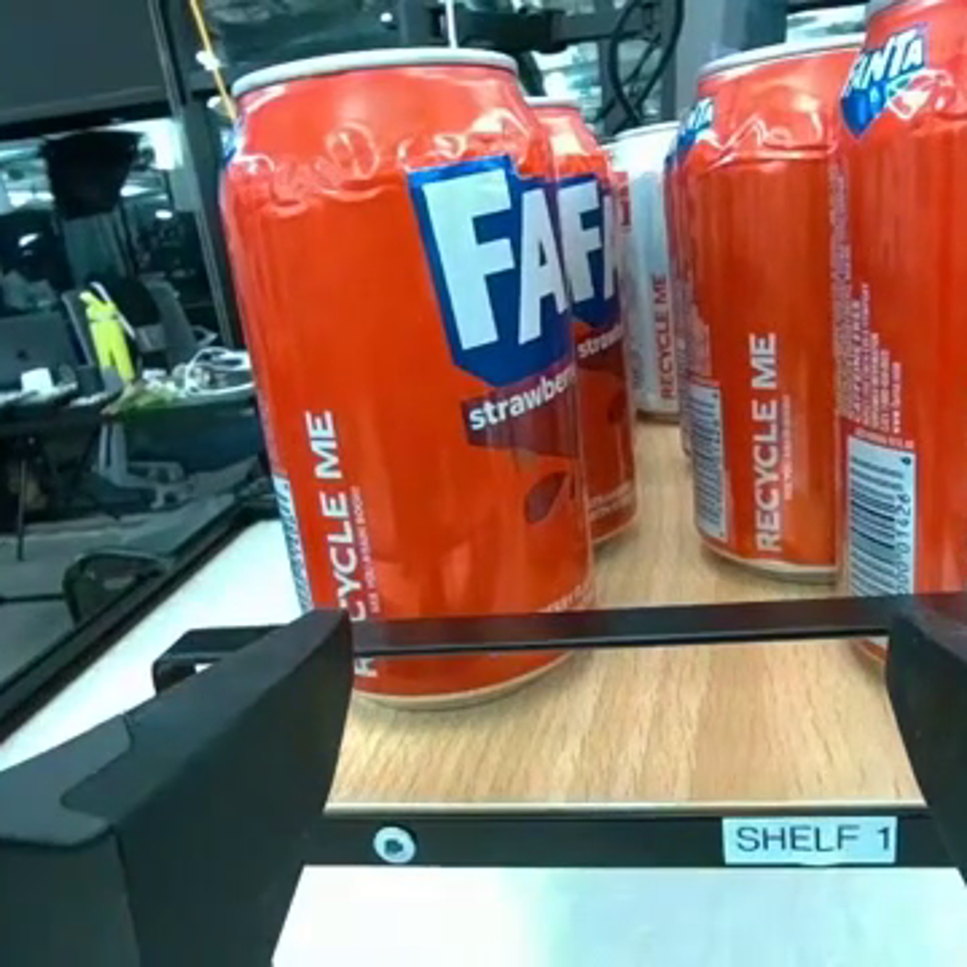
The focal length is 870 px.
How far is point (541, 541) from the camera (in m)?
0.175
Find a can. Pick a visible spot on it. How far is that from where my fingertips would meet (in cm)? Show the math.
Where the fingertips would meet: at (615, 645), depth ≈ 11.0 cm
Can: at (385, 183), depth ≈ 14.3 cm
Ahead = object depth − fingertip depth = 14.3 − 11.0 = 3.3 cm
Right of the fingertips ≈ -3.5 cm
Down from the fingertips ≈ -7.0 cm
Total distance = √(ahead² + right² + down²) = √(3.3² + (-3.5)² + (-7.0)²) = 8.5 cm
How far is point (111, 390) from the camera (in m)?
2.339
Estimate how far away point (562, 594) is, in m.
0.183
